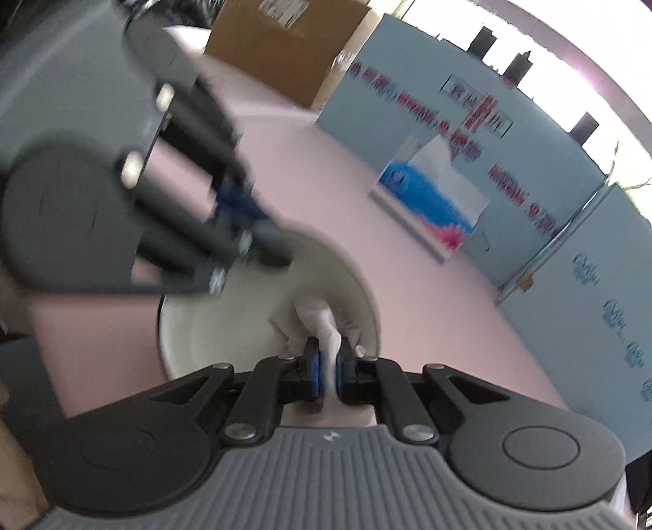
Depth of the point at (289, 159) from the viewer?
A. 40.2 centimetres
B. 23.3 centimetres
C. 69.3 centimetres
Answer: A. 40.2 centimetres
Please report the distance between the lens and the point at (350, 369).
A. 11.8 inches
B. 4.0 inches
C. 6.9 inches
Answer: B. 4.0 inches
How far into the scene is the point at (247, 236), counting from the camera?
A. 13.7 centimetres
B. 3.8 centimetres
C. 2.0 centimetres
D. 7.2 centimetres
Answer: A. 13.7 centimetres
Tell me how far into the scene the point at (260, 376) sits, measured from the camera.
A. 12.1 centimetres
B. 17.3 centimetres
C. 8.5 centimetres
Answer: C. 8.5 centimetres
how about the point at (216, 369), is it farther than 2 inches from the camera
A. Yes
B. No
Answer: A. Yes
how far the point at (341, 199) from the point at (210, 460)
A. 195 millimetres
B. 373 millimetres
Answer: B. 373 millimetres
